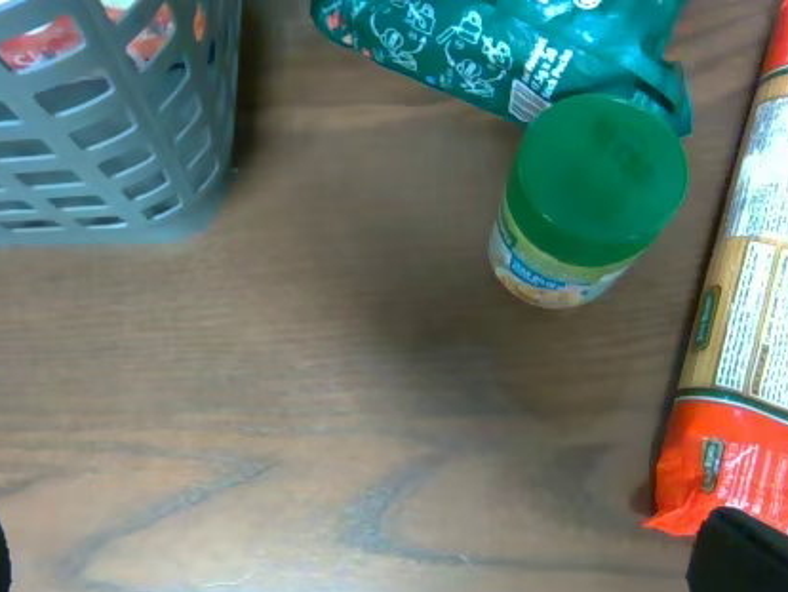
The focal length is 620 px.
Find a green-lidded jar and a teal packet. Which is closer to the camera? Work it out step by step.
Green-lidded jar: at (598, 177), depth ≈ 23.7 cm
Teal packet: at (514, 54), depth ≈ 28.2 cm
Comparison: 23.7 < 28.2
Closer: green-lidded jar
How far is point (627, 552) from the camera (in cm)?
27.5
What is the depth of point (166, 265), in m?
0.33
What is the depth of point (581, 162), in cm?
23.9
